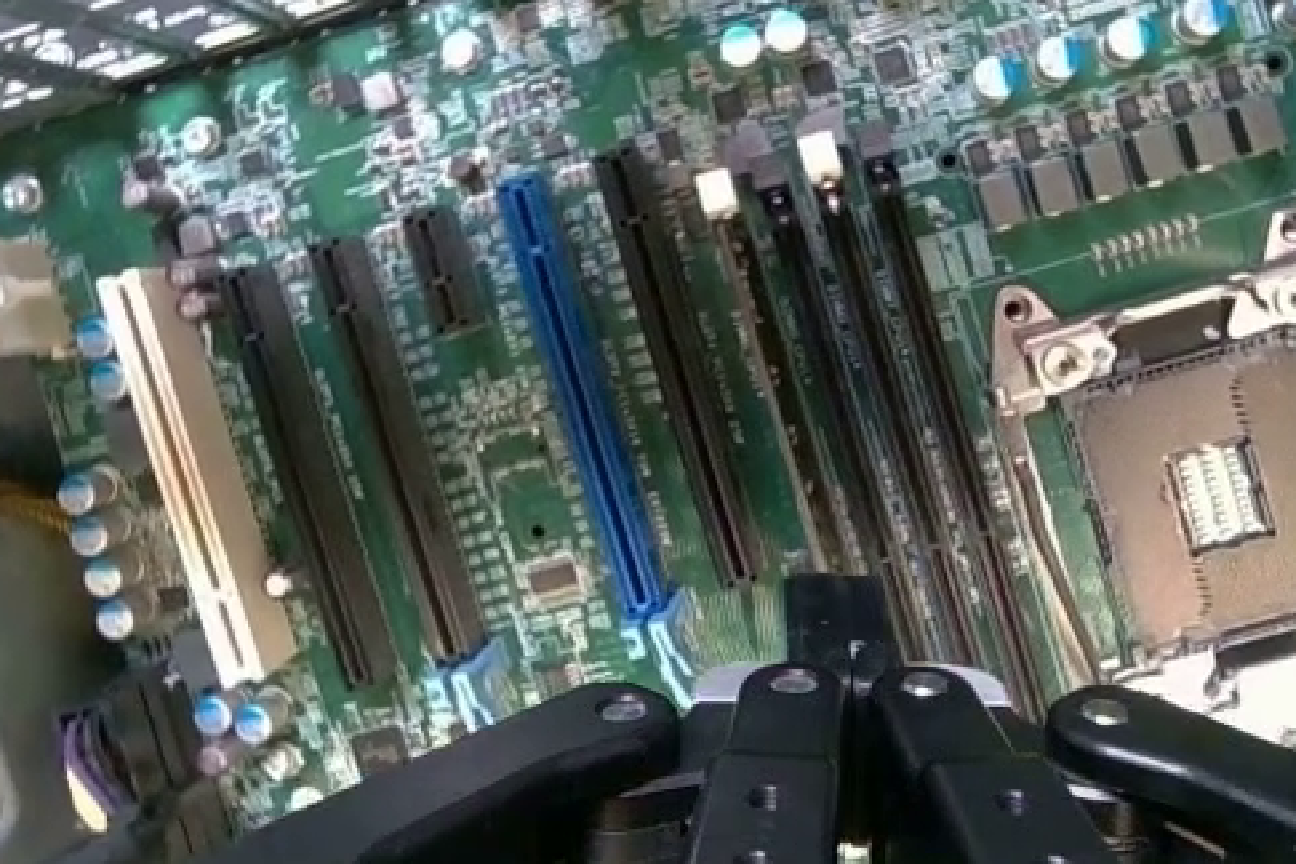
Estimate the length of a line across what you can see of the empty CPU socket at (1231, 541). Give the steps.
Real size: about 8.7 cm
Opposite edges: (1165, 295), (1282, 728)
Apparent size = sqrt((1282 - 1165)^2 + (728 - 295)^2) = 449 px
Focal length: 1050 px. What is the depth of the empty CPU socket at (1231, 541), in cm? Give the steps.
Depth = focal length * real size / apparent size = 1050 * 8.7 / 449 = 20.3 cm
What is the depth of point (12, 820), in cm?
19.8
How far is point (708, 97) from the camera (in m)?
0.21
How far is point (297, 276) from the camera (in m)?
0.22
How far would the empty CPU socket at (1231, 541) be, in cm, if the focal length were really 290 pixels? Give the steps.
Depth = focal length * real size / apparent size = 290 * 8.7 / 449 = 5.6 cm
